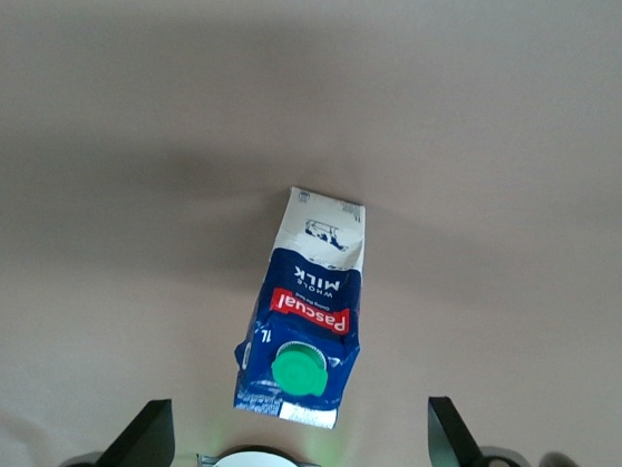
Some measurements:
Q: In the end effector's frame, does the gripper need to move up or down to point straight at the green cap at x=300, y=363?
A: down
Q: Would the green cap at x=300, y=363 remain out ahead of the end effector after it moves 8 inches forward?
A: no
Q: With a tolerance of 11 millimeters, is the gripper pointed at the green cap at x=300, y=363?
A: no
